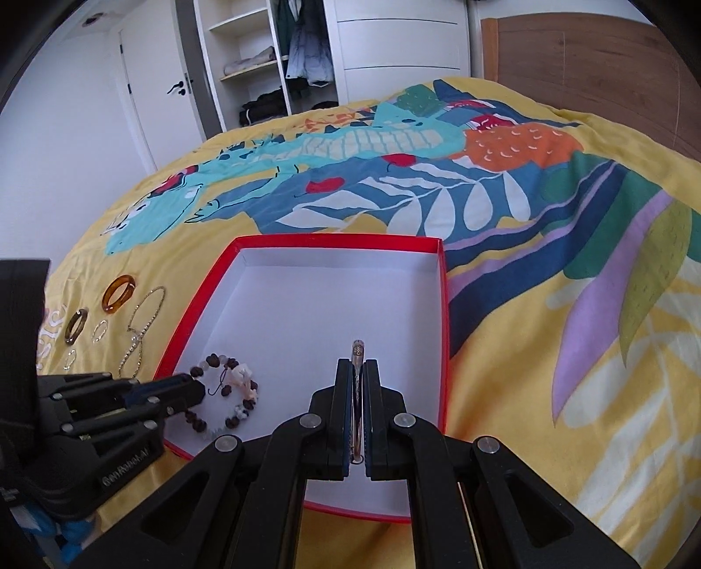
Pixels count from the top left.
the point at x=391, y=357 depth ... 19 centimetres.
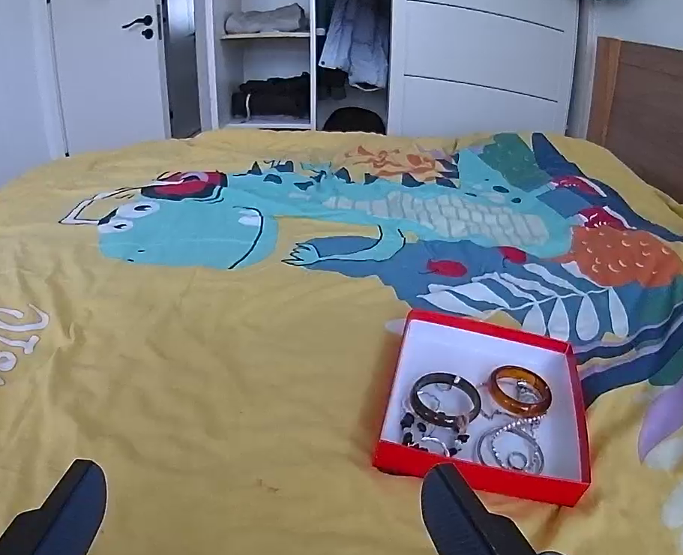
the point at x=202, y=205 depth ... 88 centimetres.
